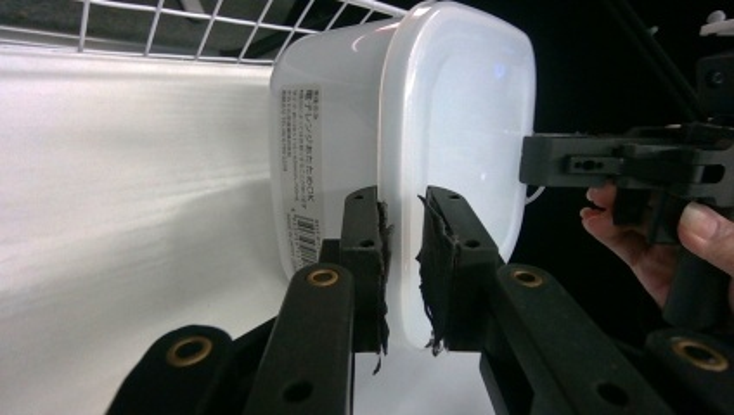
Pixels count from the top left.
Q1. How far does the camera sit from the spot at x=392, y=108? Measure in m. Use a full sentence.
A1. Seen from the camera, the spot at x=392, y=108 lies at a depth of 0.105 m.

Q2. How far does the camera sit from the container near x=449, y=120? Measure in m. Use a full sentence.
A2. Seen from the camera, the container near x=449, y=120 lies at a depth of 0.144 m.

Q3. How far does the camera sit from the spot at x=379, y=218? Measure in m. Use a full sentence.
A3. Seen from the camera, the spot at x=379, y=218 lies at a depth of 0.104 m.

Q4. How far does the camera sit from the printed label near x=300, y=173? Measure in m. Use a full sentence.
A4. Seen from the camera, the printed label near x=300, y=173 lies at a depth of 0.161 m.

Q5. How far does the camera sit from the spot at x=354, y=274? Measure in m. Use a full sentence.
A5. Seen from the camera, the spot at x=354, y=274 lies at a depth of 0.080 m.

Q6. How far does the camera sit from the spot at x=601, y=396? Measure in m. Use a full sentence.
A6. Seen from the camera, the spot at x=601, y=396 lies at a depth of 0.046 m.

